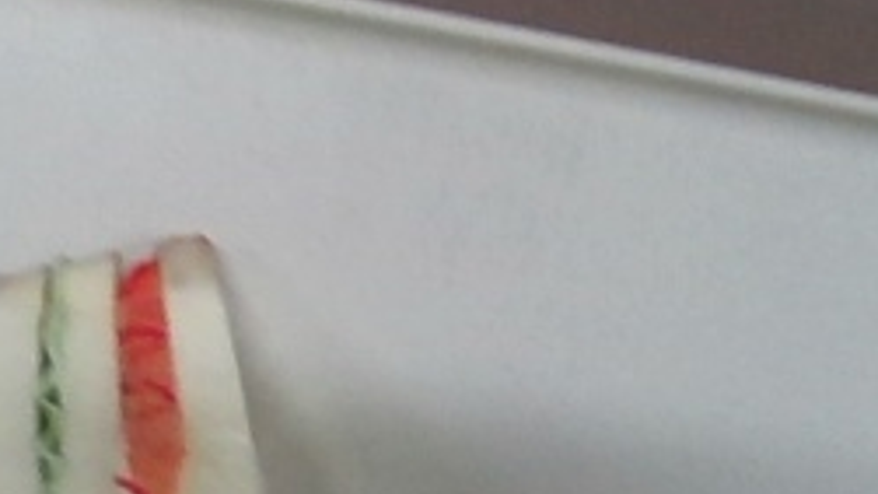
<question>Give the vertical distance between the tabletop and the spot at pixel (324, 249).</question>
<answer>The spot at pixel (324, 249) is 0.0 cm above the tabletop.</answer>
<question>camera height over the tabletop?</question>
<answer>The camera is 28.5 cm above the tabletop.</answer>
